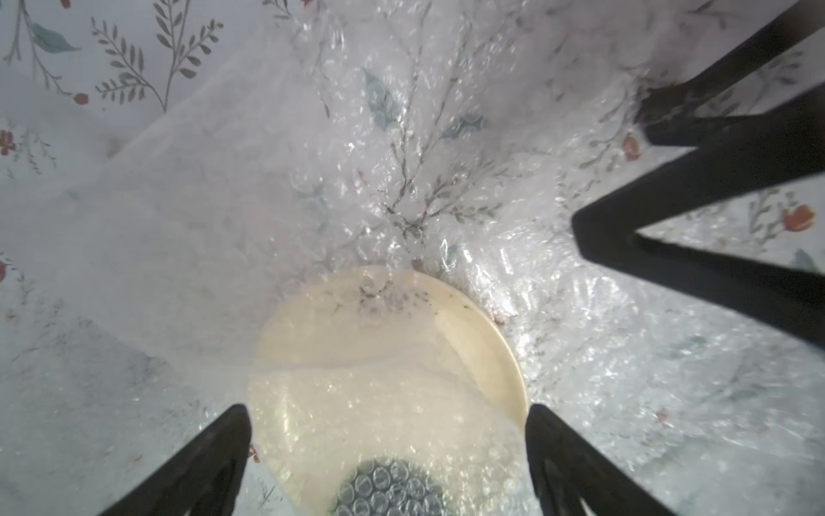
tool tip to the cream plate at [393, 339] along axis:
6.4cm
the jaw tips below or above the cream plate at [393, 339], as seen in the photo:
below
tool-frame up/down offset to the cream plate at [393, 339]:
2.6cm down
